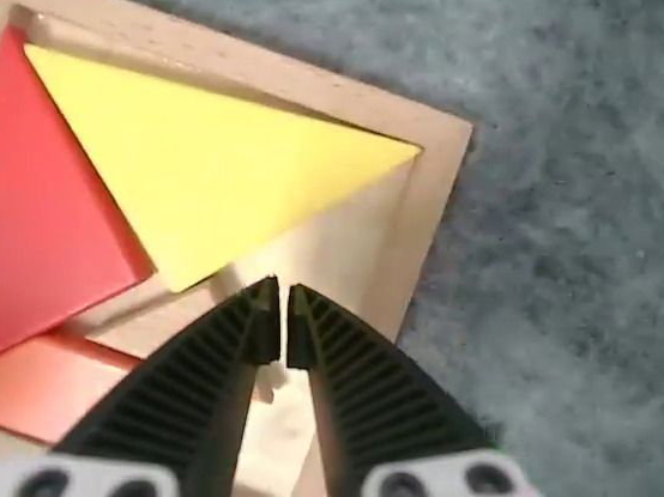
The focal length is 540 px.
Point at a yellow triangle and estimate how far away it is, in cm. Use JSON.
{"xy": [210, 174], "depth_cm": 13.0}
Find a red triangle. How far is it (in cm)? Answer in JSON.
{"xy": [40, 246], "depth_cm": 13.2}
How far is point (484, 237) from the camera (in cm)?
13.8
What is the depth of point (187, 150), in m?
0.13
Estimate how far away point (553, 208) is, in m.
0.14
